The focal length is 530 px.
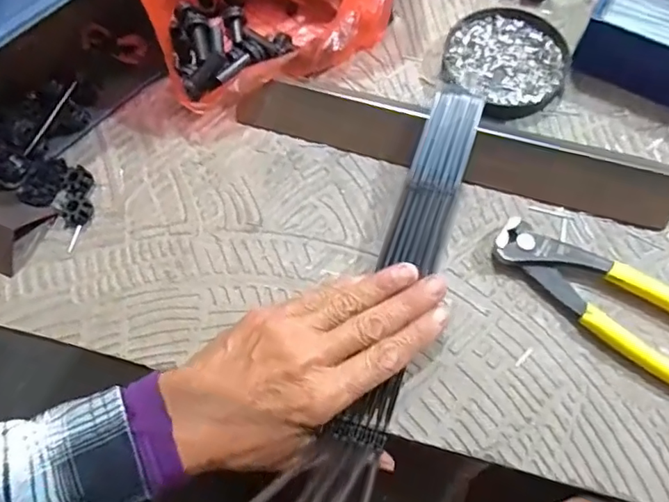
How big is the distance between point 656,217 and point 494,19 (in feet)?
0.583

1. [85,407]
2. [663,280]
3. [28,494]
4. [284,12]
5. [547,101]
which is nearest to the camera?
[28,494]

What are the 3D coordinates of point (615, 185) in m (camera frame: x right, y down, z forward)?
(0.174, -0.041, 0.324)

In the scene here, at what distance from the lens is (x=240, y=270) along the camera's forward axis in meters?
0.327

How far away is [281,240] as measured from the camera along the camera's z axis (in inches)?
13.18

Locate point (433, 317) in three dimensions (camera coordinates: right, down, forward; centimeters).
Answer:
(5.3, 3.5, 28.8)

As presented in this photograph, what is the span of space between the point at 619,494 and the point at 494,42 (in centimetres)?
29.2

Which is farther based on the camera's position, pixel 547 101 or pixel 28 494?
pixel 547 101

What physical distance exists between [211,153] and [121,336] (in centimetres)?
13.2

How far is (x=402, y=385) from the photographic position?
30.1 centimetres

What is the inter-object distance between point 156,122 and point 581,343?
0.310m

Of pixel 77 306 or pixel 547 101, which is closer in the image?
pixel 77 306

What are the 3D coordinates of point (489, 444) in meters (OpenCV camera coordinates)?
(0.082, 0.101, 0.287)

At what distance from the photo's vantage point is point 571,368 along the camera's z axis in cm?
29.8

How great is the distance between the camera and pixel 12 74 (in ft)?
1.183

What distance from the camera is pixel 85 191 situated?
1.144ft

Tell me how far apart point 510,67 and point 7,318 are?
14.55 inches

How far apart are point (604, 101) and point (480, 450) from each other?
0.246 m

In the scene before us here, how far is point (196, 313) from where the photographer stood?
321 millimetres

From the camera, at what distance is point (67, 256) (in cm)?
33.8

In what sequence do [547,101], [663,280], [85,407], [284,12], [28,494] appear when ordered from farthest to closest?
[284,12] → [547,101] → [663,280] → [85,407] → [28,494]

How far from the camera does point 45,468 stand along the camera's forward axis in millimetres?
246
